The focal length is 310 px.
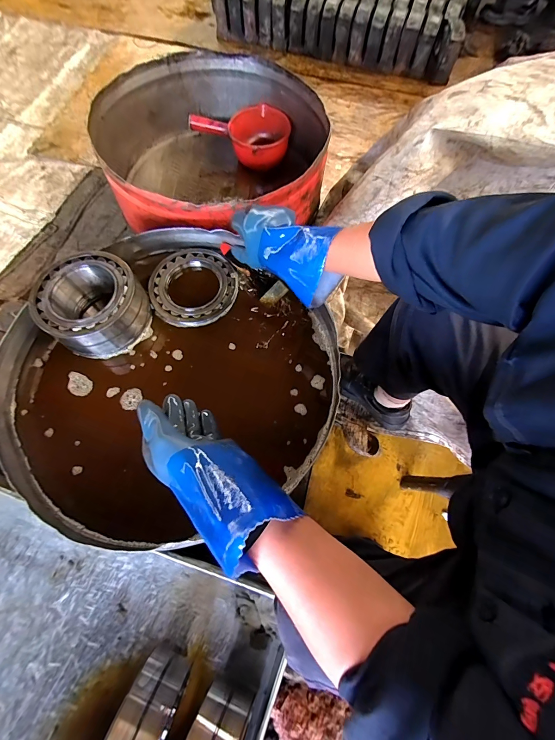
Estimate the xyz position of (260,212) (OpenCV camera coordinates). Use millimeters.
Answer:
(-28, -258, 512)

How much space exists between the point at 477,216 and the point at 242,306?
426 mm

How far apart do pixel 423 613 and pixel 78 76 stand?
2093 millimetres

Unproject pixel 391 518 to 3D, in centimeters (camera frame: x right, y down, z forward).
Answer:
(28.1, 36.6, 77.1)

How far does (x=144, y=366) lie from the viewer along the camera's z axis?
0.574 metres

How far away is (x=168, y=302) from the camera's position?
0.612 metres

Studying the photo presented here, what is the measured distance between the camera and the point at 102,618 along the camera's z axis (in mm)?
575

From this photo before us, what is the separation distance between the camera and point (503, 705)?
0.616ft

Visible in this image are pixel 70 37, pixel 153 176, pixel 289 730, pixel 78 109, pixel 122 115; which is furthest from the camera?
pixel 70 37

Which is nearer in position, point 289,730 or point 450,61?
point 289,730

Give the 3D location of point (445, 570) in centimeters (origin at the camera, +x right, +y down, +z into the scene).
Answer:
(18.6, 22.3, 34.6)

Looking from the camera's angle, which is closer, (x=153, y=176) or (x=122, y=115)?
(x=122, y=115)

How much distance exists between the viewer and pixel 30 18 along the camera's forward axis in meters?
1.465

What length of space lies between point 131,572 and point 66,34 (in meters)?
2.155

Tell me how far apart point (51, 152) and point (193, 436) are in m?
1.444

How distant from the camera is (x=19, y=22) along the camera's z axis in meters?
1.422

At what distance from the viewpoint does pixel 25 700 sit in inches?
20.70

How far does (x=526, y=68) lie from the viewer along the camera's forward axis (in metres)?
0.619

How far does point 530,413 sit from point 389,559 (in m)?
0.252

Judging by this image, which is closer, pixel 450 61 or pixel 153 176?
pixel 153 176

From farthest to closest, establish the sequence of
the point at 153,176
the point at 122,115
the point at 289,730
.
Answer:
1. the point at 153,176
2. the point at 122,115
3. the point at 289,730

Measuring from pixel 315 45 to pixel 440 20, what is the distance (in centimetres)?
50.9

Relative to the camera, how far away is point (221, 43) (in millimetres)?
1462
